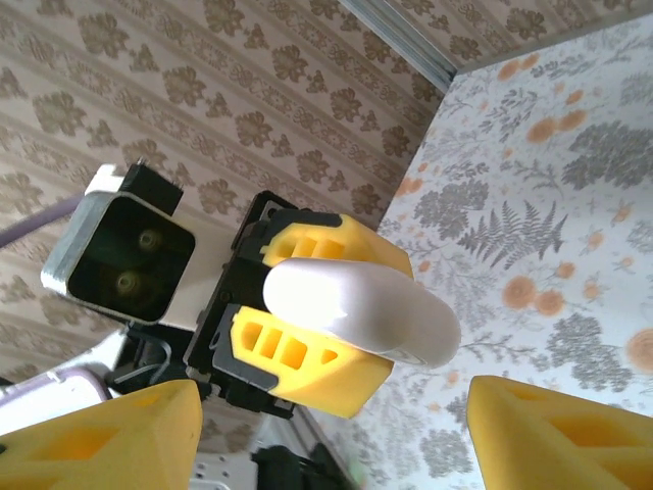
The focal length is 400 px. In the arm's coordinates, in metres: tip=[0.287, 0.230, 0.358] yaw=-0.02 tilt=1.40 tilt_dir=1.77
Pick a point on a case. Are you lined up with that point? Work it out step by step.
Case: pixel (357, 311)
Where the gripper would land if it went straight down: right of the picture
Offset right in the picture ≈ 0.015 m, ignoring height (the point only appears left of the landing spot because of the viewpoint)
Offset up in the picture ≈ 0.014 m
Picture right, in the arm's axes = (cos(yaw), sin(yaw)) = (cos(-0.02), sin(-0.02)) = (1.000, -0.020)
Picture up, in the arm's axes = (-sin(yaw), cos(yaw)) = (0.020, 1.000)
Move = offset right × picture right + offset up × picture up = 0.015 × (1.000, -0.020) + 0.014 × (0.020, 1.000) = (0.015, 0.014) m
Goal = tip + move = (0.287, 0.230) + (0.015, 0.014) = (0.302, 0.244) m
Length of the move = √(0.015² + 0.014²) = 0.021 m
Lined up (within 0.02 m)? 0.021 ≥ 0.02, so no
